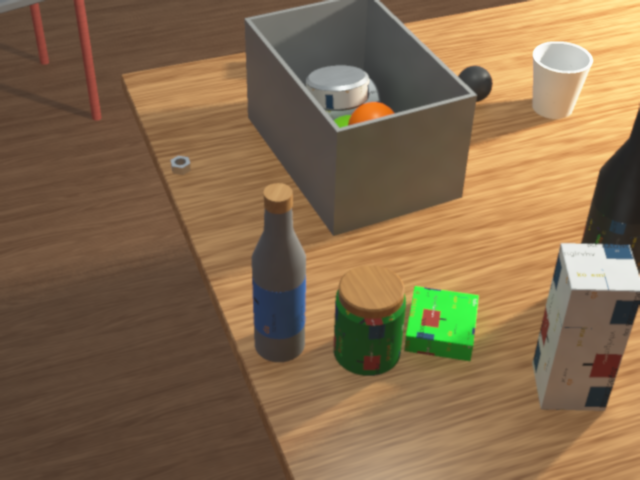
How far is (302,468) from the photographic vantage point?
3.519 ft

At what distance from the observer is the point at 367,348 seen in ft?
3.710

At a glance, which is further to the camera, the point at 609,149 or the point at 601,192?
the point at 609,149

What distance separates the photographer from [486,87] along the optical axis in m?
1.559

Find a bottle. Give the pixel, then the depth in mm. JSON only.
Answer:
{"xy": [279, 281], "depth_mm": 1095}

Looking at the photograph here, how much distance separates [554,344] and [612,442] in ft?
0.433

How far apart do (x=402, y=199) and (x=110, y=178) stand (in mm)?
1663

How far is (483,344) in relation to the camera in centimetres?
121.0

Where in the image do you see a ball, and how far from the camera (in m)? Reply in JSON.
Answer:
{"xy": [477, 81], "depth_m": 1.553}

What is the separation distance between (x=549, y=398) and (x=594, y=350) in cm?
8.7

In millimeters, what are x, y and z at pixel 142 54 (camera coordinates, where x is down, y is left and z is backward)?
(-615, 588, -3362)

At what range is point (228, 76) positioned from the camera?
1.636 meters

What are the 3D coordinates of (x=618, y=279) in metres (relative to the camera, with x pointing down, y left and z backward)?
(0.040, -0.301, -1.024)

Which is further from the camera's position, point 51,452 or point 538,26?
point 51,452

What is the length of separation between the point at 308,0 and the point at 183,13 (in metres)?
0.452

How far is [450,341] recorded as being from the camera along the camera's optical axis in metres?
1.174

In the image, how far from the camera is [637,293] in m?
1.014

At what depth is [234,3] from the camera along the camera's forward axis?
3.630 m

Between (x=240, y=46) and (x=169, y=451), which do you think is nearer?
(x=169, y=451)
